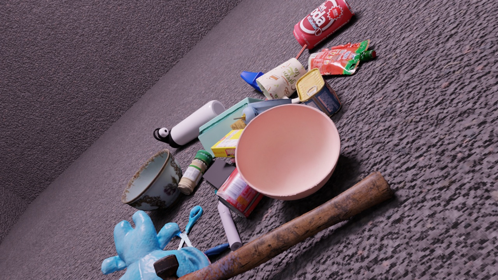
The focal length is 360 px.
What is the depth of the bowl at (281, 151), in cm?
53.5
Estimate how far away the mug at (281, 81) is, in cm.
79.4
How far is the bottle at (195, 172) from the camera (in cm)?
84.1
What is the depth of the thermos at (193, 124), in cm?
105.1
